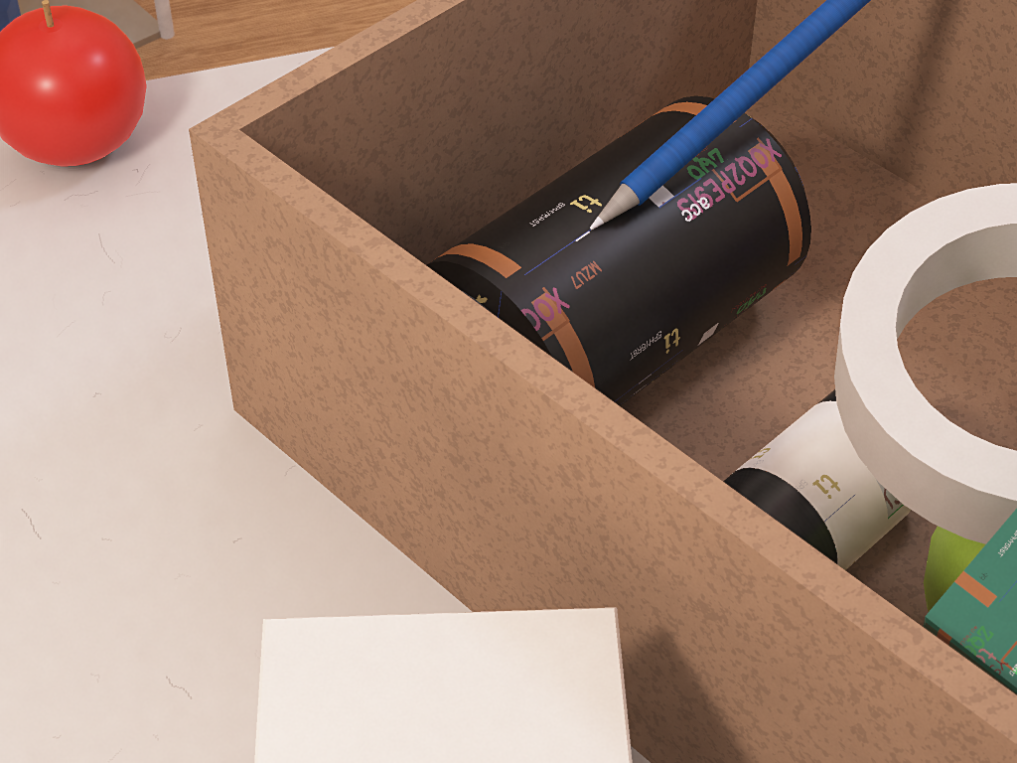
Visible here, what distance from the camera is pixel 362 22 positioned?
2.083 meters

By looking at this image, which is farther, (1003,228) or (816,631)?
(1003,228)

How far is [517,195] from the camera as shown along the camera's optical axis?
64.5 centimetres

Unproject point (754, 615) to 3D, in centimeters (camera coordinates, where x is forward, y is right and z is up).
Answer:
(43.6, 5.8, -5.6)

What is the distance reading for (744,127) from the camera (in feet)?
1.950

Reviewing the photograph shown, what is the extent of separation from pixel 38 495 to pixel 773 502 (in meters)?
0.234

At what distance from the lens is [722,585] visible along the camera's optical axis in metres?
0.439

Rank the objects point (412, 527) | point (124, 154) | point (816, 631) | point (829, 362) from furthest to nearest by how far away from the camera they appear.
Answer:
point (124, 154), point (829, 362), point (412, 527), point (816, 631)

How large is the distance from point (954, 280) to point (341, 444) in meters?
0.189

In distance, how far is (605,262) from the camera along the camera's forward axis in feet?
1.825

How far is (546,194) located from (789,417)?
11.0 cm

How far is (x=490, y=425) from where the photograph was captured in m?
0.483

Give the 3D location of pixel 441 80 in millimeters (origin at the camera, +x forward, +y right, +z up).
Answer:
(578, -21, 95)

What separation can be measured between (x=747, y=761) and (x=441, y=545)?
4.66 inches

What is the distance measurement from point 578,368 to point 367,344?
7.1cm

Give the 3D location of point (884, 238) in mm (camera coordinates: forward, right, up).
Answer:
(504, 103, 39)

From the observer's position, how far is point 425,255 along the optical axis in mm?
624

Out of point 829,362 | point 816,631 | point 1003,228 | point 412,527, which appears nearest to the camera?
point 816,631

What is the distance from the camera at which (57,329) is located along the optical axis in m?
0.635

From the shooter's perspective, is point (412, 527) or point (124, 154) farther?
point (124, 154)

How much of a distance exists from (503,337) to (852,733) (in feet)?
0.426

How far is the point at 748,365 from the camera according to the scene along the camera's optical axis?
0.620m

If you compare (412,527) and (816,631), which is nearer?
(816,631)
